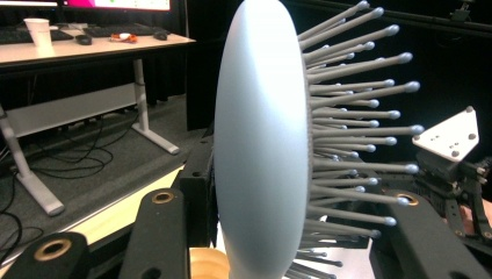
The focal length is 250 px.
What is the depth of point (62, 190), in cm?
132.2
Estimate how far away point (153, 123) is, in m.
2.002
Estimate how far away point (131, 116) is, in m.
2.048
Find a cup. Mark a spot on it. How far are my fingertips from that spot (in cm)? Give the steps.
Where the fingertips would meet: pixel (268, 153), depth ≈ 11.2 cm
Cup: pixel (38, 24), depth ≈ 92.2 cm
Ahead = object depth - fingertip depth = 92.2 - 11.2 = 81.0 cm
Right of the fingertips ≈ -77.2 cm
Down from the fingertips ≈ -42.7 cm
Total distance = √(ahead² + right² + down²) = √(81.0² + (-77.2)² + (-42.7)²) = 119.8 cm
